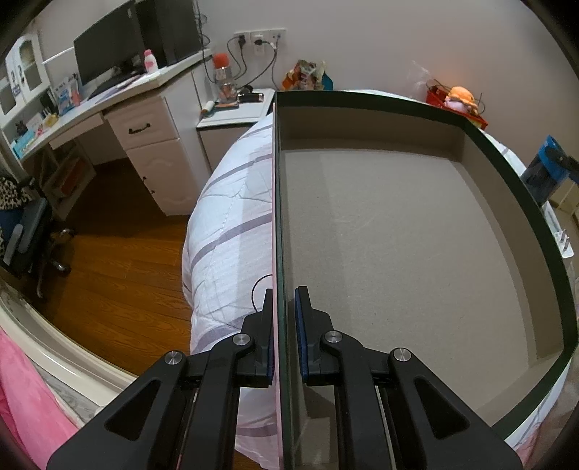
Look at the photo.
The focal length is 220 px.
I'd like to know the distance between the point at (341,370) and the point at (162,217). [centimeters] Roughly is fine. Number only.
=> 124
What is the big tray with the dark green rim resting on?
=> It is resting on a bed with a white striped cover.
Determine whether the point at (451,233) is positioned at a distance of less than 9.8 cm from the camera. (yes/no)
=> no
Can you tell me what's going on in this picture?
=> A black two-fingered gripper is at the edge of a large empty grey tray in a room with a wooden floor, a desk and a chair.
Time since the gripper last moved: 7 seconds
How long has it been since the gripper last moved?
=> It has been 7 seconds since the gripper last moved.
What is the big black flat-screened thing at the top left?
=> It is a computer monitor.
